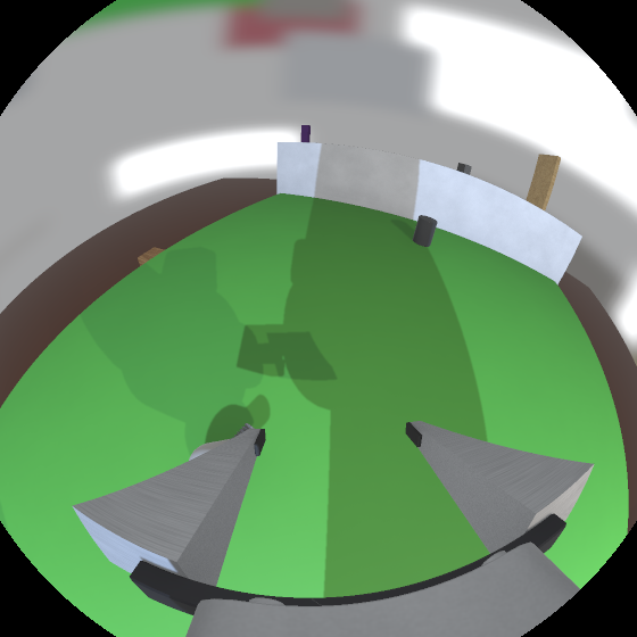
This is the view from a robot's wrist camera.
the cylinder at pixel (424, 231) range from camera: 0.334 metres
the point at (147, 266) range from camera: 0.267 metres
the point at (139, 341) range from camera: 0.174 metres
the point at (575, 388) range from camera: 0.150 metres
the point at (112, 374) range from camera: 0.145 metres
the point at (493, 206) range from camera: 0.351 metres
